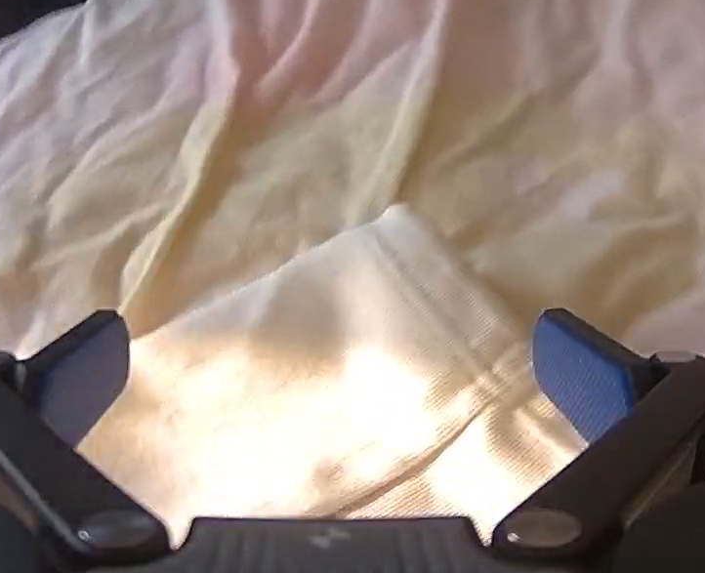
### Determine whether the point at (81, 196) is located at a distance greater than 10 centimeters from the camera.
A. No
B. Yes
B

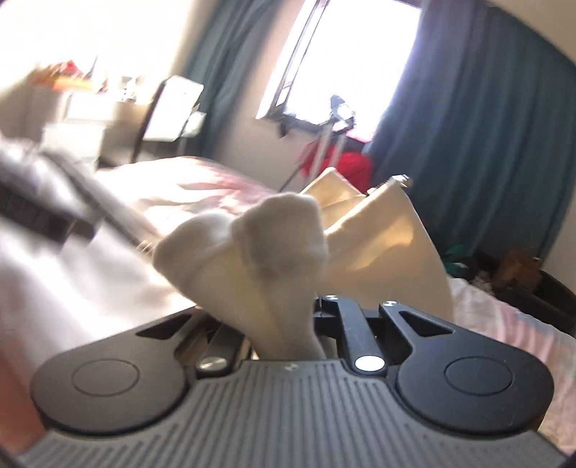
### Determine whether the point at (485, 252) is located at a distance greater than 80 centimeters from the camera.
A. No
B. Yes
B

